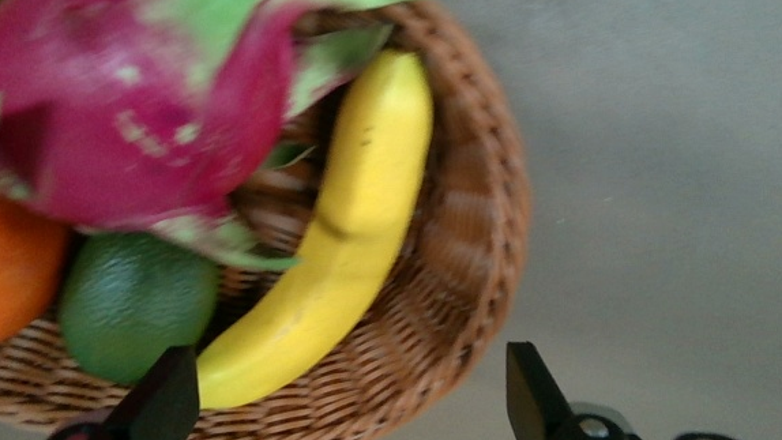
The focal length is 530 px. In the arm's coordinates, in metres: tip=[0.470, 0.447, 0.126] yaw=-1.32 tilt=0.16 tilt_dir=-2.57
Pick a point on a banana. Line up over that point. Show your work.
Banana: pixel (350, 243)
Going straight down, the gripper lands at: (352, 257)
Error right in the image ≈ 0.000 m
Error up in the image ≈ 0.007 m
Image right, in the arm's axes = (cos(yaw), sin(yaw)) = (cos(-1.32), sin(-1.32)) = (0.248, -0.969)
Image up, in the arm's axes = (-sin(yaw), cos(yaw)) = (0.969, 0.248)
Move = error right * image right + error up * image up = 0.000 * (0.248, -0.969) + 0.007 * (0.969, 0.248) = (0.007, 0.002) m
Goal = tip + move = (0.470, 0.447) + (0.007, 0.002) = (0.477, 0.449) m
Length of the move = sqrt(0.007^2 + 0.002^2) = 0.007 m
Lined up before moving (within 0.02 m)? 0.007 < 0.02, so yes
